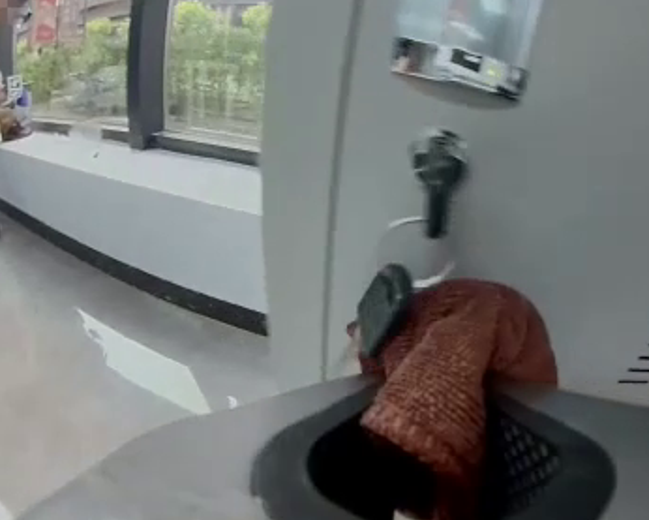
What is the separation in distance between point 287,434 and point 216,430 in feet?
0.06

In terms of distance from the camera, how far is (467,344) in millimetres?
82

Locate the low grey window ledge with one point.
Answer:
[107,164]

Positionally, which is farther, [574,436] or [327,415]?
[327,415]

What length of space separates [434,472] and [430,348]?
0.120 feet

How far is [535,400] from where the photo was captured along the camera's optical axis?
62 mm

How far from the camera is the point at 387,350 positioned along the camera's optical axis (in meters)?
0.10

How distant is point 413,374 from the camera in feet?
0.26

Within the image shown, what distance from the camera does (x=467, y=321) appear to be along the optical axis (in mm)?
87

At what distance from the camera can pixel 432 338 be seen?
8.4 cm

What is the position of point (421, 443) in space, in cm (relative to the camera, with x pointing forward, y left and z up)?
(6.8, -2.3, -5.1)

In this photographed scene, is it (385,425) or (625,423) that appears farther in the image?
(385,425)

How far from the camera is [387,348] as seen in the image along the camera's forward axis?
0.10 m

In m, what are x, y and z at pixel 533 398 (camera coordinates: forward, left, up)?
(0.064, -0.057, -0.043)

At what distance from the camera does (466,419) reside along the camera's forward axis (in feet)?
0.23

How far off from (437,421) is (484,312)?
0.04 meters

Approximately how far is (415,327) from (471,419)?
35 millimetres

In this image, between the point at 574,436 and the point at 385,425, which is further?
the point at 385,425
